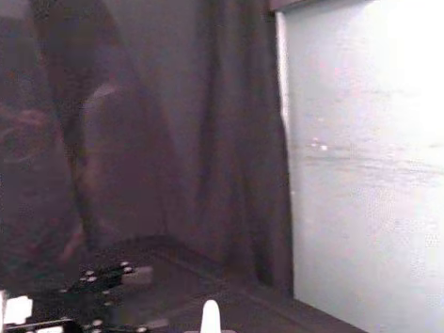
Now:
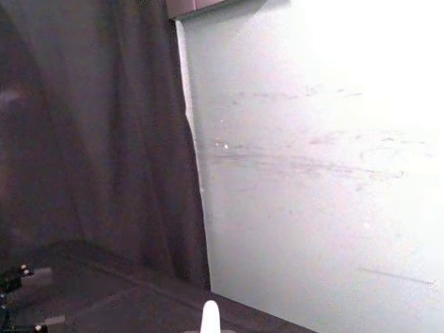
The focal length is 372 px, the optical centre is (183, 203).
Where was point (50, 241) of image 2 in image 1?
[136, 235]
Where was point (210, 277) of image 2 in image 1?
[294, 285]
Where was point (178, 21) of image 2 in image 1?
[279, 12]
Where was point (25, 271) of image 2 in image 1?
[126, 268]
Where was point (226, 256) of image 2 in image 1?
[314, 264]
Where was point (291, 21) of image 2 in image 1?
[417, 7]
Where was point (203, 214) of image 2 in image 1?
[292, 218]
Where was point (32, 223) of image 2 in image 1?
[120, 216]
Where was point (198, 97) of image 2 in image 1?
[295, 94]
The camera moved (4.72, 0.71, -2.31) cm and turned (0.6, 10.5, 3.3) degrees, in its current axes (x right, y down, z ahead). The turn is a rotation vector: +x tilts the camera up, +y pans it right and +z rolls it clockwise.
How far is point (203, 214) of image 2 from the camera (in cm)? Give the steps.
Match in image 1: (292, 218)
Lens distortion: small
Without the rotation = (292, 218) rotated by (-0.6, -10.5, -3.3) degrees = (222, 217)
Shift in x = 222 − 203 = 19 px
Pixels from centre = 222 − 183 = 39 px
Depth = (focal length × move right − pixels from centre × move ahead) / shift = (372 × 4.72 − 39 × (-2.31)) / 19 = (1755.84 − (-90.09)) / 19 = 1845.93 / 19 = 97.2 cm
